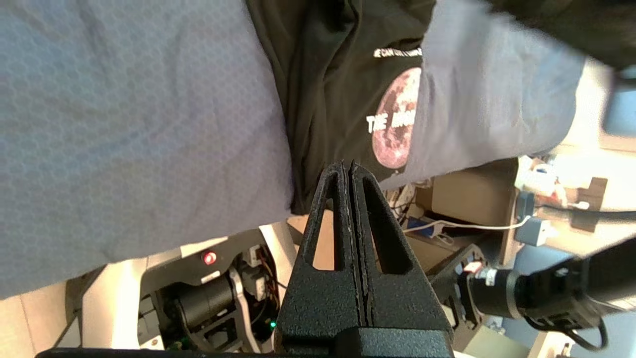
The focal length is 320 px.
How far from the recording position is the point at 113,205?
23.3 cm

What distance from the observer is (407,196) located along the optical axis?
5.200 feet

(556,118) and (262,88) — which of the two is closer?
(262,88)

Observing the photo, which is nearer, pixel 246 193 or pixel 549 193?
pixel 246 193

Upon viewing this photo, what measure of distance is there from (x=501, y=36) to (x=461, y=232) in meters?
1.013

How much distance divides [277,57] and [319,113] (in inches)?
2.54

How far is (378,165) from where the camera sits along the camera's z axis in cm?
42.8

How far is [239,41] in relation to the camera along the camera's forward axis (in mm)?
260

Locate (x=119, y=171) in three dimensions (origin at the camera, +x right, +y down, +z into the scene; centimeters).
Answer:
(-13.9, -0.9, 22.7)

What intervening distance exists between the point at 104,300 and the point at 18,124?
460 mm

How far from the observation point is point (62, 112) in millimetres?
200

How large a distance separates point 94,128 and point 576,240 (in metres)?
1.731

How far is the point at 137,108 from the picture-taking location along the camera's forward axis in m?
0.223

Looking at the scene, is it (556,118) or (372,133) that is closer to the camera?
(372,133)

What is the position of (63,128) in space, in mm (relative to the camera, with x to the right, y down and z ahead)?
(-159, -36, 202)

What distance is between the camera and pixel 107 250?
0.822 ft

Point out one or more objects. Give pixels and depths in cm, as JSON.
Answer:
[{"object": "garment", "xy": [318, 89], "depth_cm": 30.1}]

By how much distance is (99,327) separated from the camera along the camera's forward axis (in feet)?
1.784
